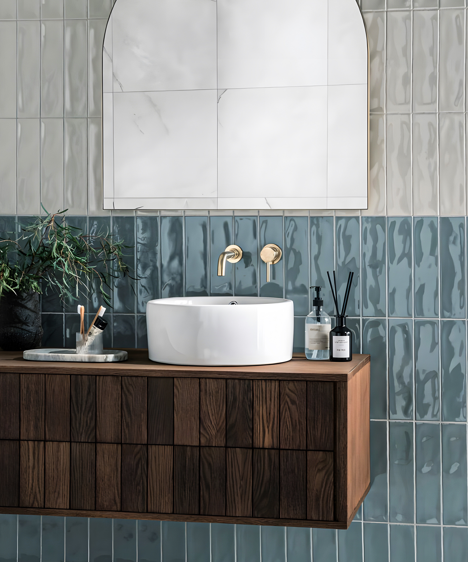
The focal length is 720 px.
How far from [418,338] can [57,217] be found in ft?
4.02

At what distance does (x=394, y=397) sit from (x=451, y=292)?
1.19 ft

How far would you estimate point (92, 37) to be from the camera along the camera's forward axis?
2377mm

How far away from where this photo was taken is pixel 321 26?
2.22 m

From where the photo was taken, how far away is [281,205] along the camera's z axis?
2.26 meters

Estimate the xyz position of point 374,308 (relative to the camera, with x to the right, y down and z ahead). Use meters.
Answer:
(0.43, 0.08, 2.22)

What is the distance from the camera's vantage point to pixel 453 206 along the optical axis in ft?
7.13

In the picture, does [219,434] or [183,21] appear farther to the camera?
[183,21]

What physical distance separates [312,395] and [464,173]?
0.86 m

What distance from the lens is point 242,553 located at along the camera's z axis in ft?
7.54

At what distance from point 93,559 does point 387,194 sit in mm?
1521

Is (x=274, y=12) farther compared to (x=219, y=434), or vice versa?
(x=274, y=12)

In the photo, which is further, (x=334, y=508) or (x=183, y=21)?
(x=183, y=21)

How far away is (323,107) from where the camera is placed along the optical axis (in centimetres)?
222

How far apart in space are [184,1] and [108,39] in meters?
0.27

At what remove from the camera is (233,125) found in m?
2.28

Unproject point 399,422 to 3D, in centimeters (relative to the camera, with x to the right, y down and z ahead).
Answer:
(51, 44, 221)

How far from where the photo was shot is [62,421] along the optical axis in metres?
1.94

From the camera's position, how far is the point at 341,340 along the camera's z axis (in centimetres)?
203

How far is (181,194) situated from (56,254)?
0.44 m

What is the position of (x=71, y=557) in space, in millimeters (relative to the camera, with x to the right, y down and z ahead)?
(-539, 921, 2399)
